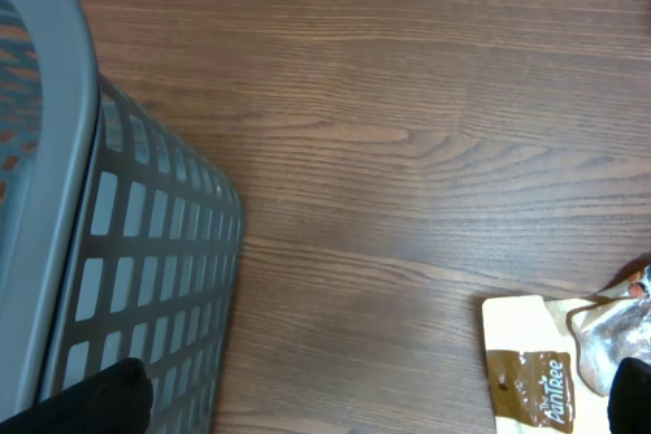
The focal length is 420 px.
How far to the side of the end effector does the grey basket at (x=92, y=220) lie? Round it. left: 4 inches
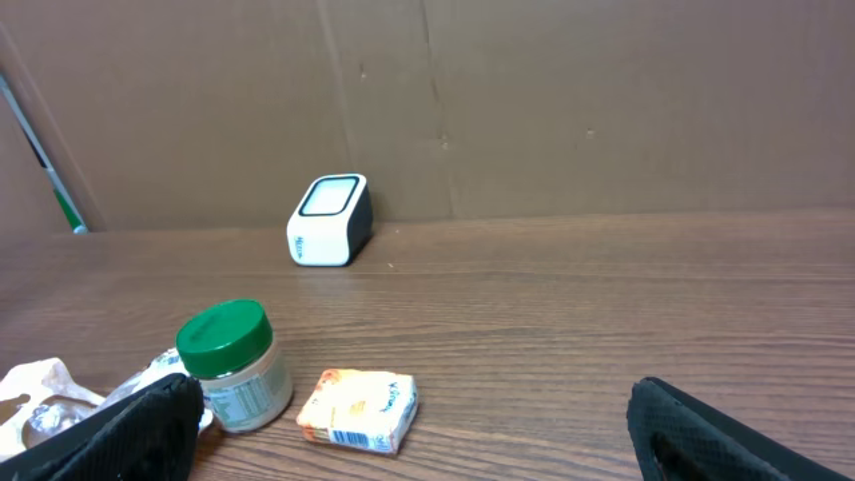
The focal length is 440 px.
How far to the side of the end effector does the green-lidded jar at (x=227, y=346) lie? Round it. left: 5 inches
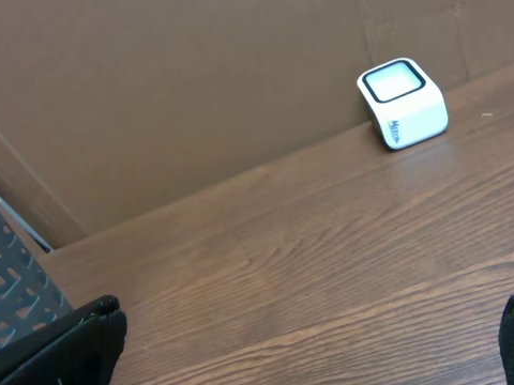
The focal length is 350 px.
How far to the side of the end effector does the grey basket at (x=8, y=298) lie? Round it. left: 8 inches
